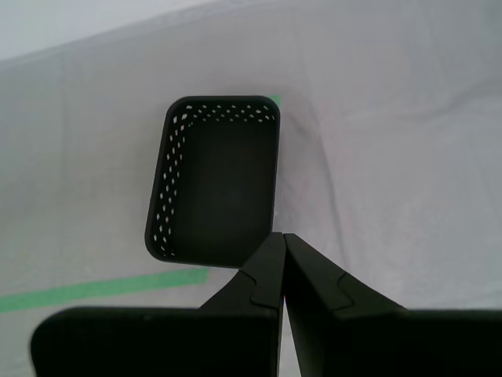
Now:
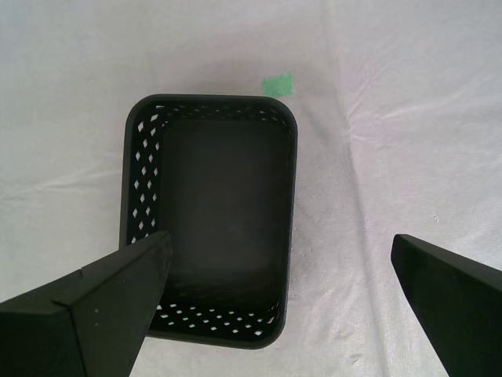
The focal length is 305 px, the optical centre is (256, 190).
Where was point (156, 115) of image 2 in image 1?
[186, 115]
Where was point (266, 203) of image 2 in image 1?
[260, 179]
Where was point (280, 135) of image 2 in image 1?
[271, 132]
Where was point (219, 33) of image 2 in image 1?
[231, 69]
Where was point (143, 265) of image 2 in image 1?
on the gripper
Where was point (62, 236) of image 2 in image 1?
[103, 208]
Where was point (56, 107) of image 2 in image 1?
[113, 118]
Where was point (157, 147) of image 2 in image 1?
[183, 140]
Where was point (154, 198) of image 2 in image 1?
[177, 175]
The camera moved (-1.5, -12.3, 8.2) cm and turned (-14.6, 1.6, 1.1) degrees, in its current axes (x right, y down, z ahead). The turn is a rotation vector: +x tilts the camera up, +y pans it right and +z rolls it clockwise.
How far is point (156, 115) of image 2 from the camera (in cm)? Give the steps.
Same point in image 1: (186, 115)
Lens distortion: small
Corrected for the turn = (186, 115) rotated by (14.6, -1.6, -1.1) degrees = (167, 26)
Parallax in y = 26 - 115 = -89 px
Pixels from centre = 26 - 190 = -164 px
Depth = (focal length * move down - pixels from centre * move ahead) / parallax = (305 * (-12.3) - (-164) * 8.2) / (-89) = (-3751.5 - (-1344.8)) / (-89) = -2406.7 / (-89) = 27.0 cm
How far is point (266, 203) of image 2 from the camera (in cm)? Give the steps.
Same point in image 1: (260, 179)
Lens distortion: small
Corrected for the turn = (260, 179) rotated by (14.6, -1.6, -1.1) degrees = (250, 99)
Parallax in y = 99 - 203 = -104 px
Pixels from centre = 99 - 190 = -91 px
Depth = (focal length * move down - pixels from centre * move ahead) / parallax = (305 * (-12.3) - (-91) * 8.2) / (-104) = (-3751.5 - (-746.2)) / (-104) = -3005.3 / (-104) = 28.9 cm
